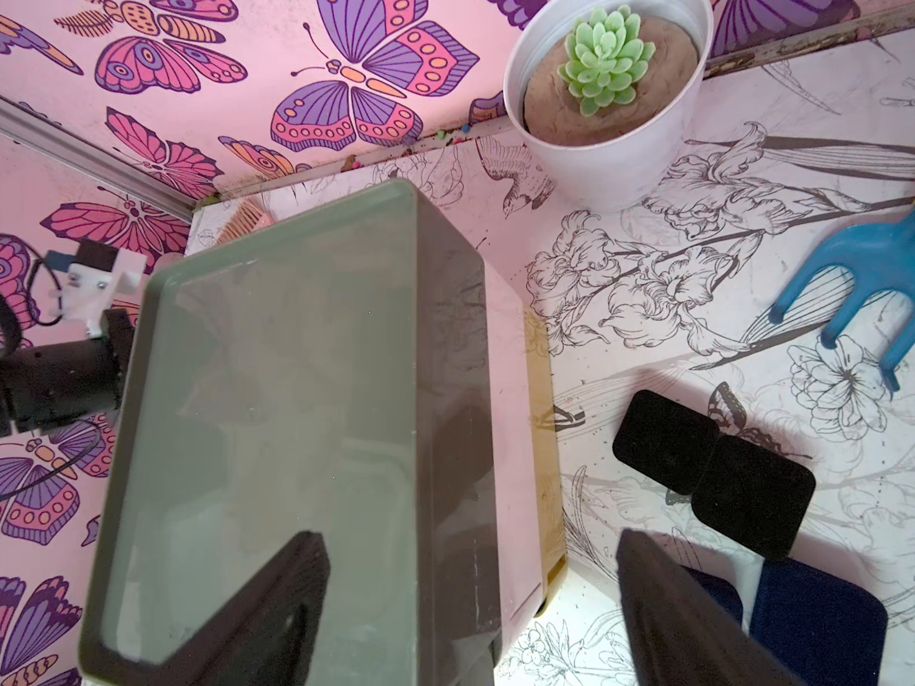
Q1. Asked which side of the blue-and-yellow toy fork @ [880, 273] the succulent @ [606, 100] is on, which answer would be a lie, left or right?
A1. right

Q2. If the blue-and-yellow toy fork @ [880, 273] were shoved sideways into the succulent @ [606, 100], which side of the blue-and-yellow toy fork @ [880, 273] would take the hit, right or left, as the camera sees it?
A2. left

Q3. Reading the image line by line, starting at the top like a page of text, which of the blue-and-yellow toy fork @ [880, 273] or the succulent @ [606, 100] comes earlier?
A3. the succulent

